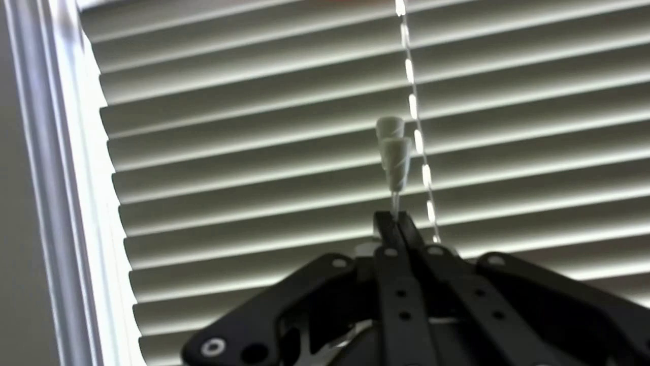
Operator: Given the surface at (x=293, y=138) and the surface at (x=275, y=315), return the one closer to the camera.
1: the surface at (x=293, y=138) 2: the surface at (x=275, y=315)
Robot: 2: the surface at (x=275, y=315)
Operator: Depth check: which is nearer the camera, the surface at (x=213, y=52) or the surface at (x=391, y=294)?
1: the surface at (x=213, y=52) 2: the surface at (x=391, y=294)
Robot: 2: the surface at (x=391, y=294)
Operator: Could you estimate how far the blind at (x=244, y=162) is from the camera?
1: 2.6 centimeters 2: 5.3 centimeters 3: 10.8 centimeters 4: 22.2 centimeters
Robot: 4: 22.2 centimeters
Operator: Give the depth of the surface at (x=79, y=71) relative to the camera.
1: 23.5 centimeters 2: 11.9 centimeters 3: 46.3 centimeters 4: 91.2 centimeters
Robot: 1: 23.5 centimeters
Operator: Camera distance of the surface at (x=583, y=227)?
1: 20.3 centimeters 2: 45.7 centimeters 3: 30.5 centimeters
Robot: 1: 20.3 centimeters
Operator: Could you work out the distance between the blind at (x=244, y=162) and the surface at (x=293, y=138)?
1: 1.7 centimeters 2: 3.3 centimeters
Robot: 2: 3.3 centimeters
